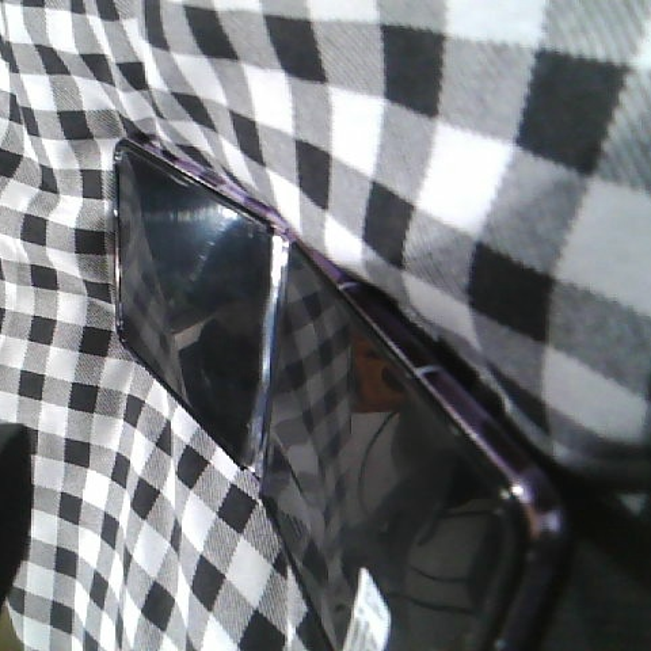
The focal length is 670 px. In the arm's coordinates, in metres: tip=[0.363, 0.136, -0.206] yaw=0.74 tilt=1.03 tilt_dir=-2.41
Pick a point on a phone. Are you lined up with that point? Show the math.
Phone: pixel (212, 312)
Going straight down, the gripper lands at: (342, 438)
Error right in the picture ≈ -0.056 m
Error up in the picture ≈ 0.007 m
Picture right, in the arm's axes = (cos(yaw), sin(yaw)) = (cos(0.74), sin(0.74)) = (0.738, 0.674)
Picture up, in the arm's axes = (-sin(yaw), cos(yaw)) = (-0.674, 0.738)
Move = error right * picture right + error up * picture up = -0.056 * (0.738, 0.674) + 0.007 * (-0.674, 0.738) = (-0.046, -0.033) m
Goal = tip + move = (0.363, 0.136) + (-0.046, -0.033) = (0.317, 0.103) m
Distance to move = sqrt((-0.046)^2 + (-0.033)^2) = 0.057 m
Lined up (within 0.02 m)? 0.057 >= 0.02, so no
